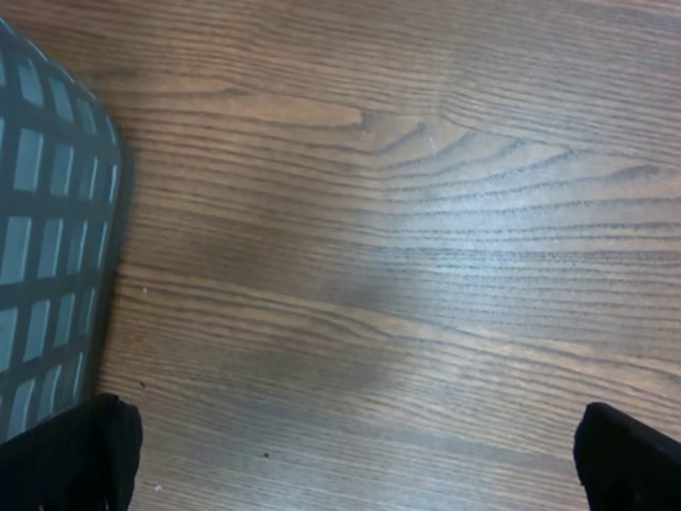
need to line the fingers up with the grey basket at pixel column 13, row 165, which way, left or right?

Left for the grey basket at pixel column 13, row 165.

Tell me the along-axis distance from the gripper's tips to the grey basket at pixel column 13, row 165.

I'd say 3.7 in.

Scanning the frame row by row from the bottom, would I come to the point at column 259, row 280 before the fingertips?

No.

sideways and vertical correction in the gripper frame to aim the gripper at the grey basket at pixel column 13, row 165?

Move the gripper 4.8 in left and 1.1 in up.

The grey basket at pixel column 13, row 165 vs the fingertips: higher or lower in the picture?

The grey basket at pixel column 13, row 165 is higher in the picture.

